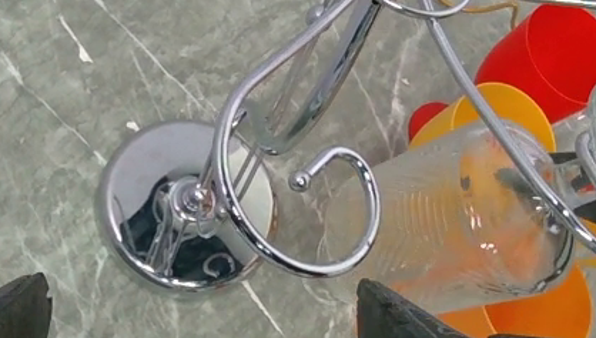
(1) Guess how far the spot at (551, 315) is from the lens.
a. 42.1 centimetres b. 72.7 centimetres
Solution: a
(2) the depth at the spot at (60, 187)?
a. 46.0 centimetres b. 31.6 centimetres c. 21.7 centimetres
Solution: a
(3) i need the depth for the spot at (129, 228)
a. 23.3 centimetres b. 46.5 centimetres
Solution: b
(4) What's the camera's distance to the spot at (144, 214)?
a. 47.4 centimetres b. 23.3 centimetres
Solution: a
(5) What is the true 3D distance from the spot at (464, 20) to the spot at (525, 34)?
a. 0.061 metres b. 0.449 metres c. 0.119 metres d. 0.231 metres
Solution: d
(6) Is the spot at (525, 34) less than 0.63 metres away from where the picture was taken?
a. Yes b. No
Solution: a
